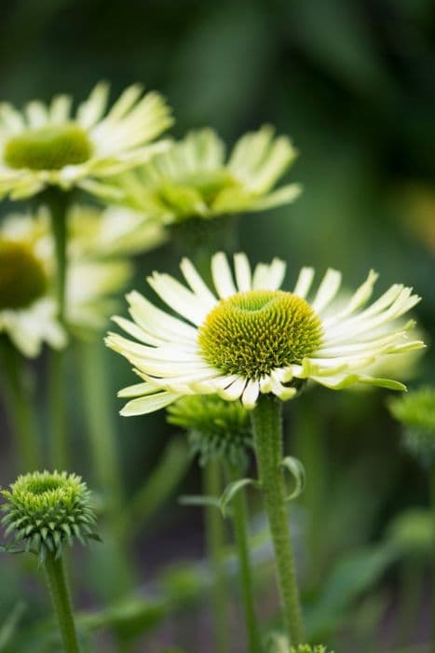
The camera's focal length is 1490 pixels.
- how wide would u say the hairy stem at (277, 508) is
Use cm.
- 0.6 centimetres
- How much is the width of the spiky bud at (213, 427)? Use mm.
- 25 millimetres
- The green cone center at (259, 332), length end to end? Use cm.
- 3.4 centimetres
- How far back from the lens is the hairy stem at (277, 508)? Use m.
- 0.405 metres
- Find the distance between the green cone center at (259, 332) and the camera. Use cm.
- 41.2 centimetres
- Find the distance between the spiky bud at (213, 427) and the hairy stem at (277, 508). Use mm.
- 39 millimetres
